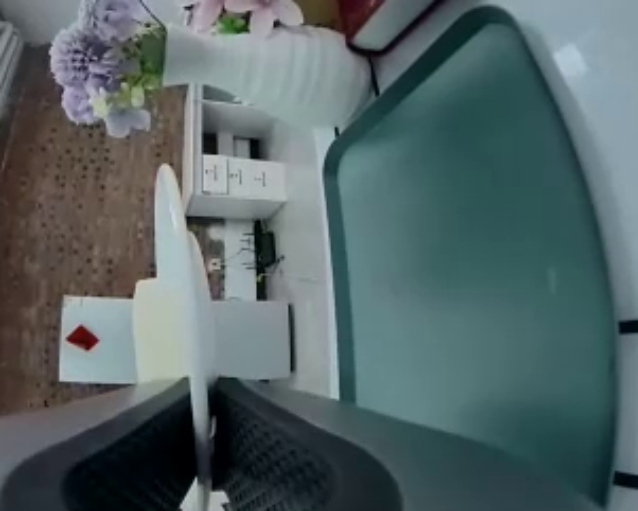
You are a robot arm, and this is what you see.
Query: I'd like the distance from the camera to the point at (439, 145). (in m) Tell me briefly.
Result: I'd estimate 0.25 metres.
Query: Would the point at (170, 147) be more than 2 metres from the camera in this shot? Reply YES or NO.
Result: YES
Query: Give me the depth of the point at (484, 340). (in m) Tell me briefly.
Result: 0.21 metres or so.
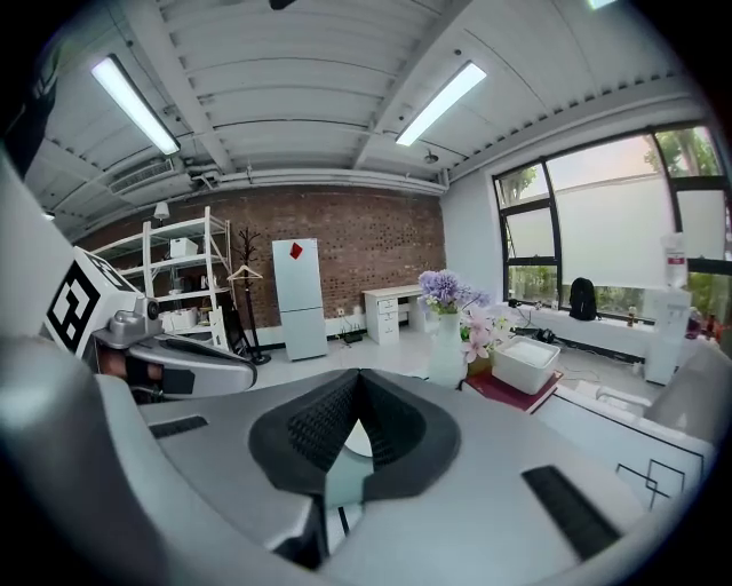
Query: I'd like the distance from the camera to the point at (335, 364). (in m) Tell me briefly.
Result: I'd estimate 1.99 metres.
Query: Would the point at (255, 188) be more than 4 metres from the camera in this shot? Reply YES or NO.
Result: NO
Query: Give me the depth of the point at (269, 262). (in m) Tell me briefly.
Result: 2.41 metres or so.
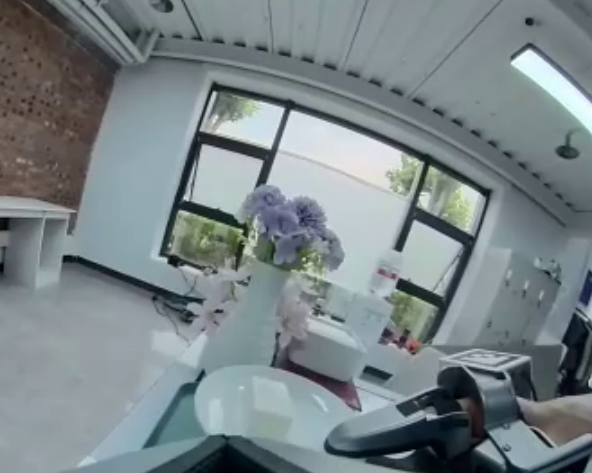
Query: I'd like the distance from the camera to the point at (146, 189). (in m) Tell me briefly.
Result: I'd estimate 2.81 metres.
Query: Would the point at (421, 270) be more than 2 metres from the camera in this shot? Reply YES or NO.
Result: YES
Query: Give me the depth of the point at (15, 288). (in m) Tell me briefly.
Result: 1.49 metres or so.
